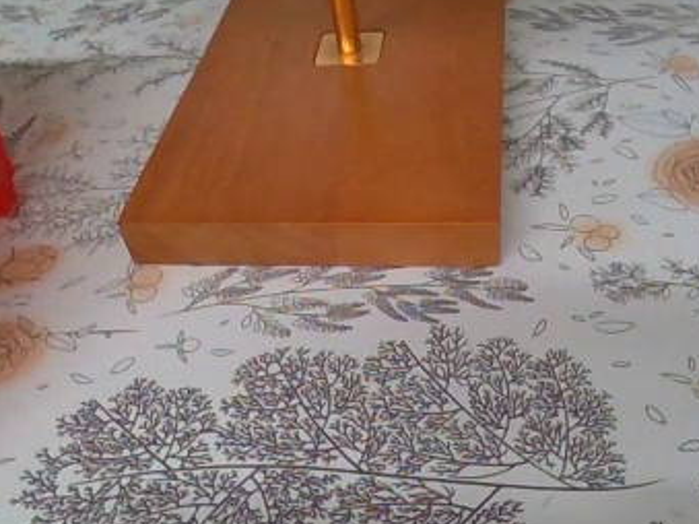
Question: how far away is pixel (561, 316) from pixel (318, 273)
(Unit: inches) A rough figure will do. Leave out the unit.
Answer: 3

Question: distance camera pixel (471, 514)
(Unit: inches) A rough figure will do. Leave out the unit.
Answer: 7

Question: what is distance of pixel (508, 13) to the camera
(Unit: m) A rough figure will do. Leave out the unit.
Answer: 0.37

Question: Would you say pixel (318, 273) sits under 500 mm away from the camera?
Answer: Yes

